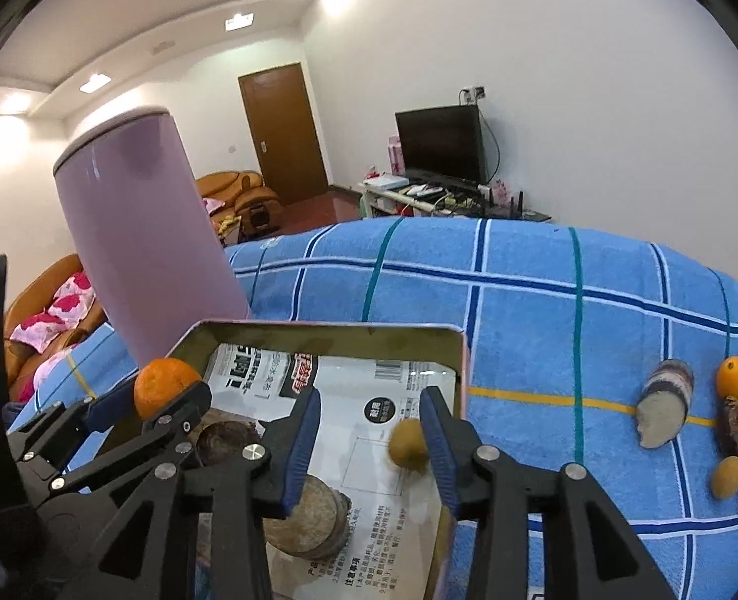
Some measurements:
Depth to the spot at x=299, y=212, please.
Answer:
Around 365.9 cm.
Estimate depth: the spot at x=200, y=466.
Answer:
The camera is 8.3 cm from the spot at x=200, y=466.
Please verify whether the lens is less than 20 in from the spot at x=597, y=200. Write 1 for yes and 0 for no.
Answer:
0
